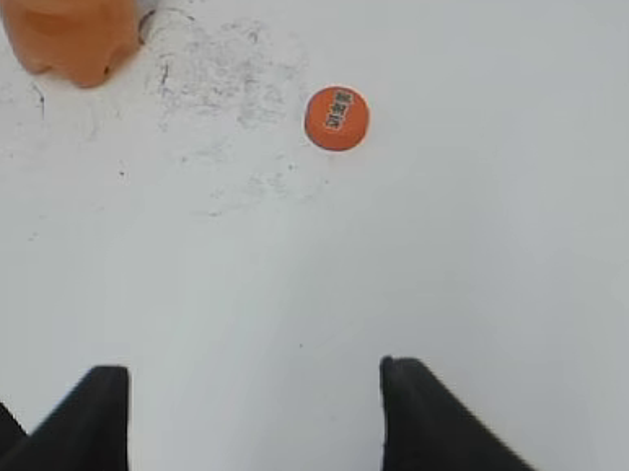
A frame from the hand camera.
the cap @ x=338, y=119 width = 3 centimeters
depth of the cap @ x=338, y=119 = 36 centimeters
